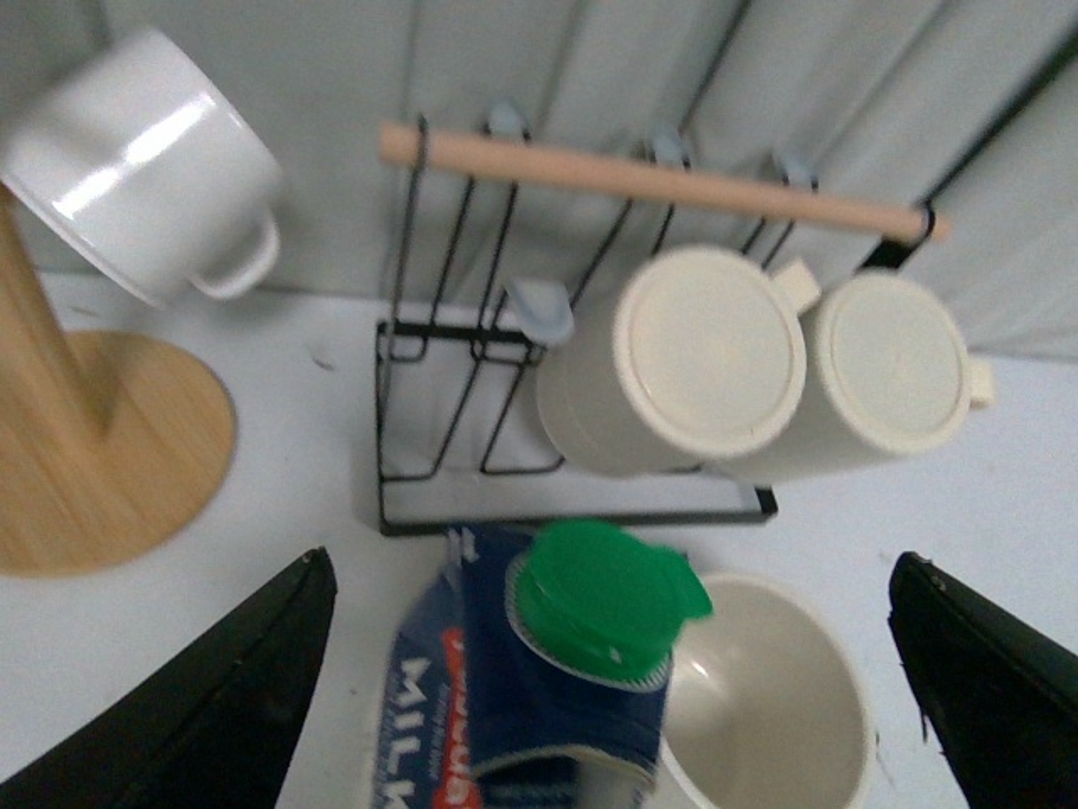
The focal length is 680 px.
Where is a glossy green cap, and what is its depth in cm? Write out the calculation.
Location: (607, 602)
Endpoints: (531, 543), (673, 649)
Span in pixels = √((673 − 531)² + (649 − 543)²) = 177 px
True span ≈ 3.0 cm
Distance from the camera = focal length × true span / span in pixels = 680 × 3.0 / 177 = 11.5 cm
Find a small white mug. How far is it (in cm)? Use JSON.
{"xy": [142, 160], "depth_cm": 20.8}
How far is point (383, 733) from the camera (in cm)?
17.7
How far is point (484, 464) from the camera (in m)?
0.339
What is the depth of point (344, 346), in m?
0.378
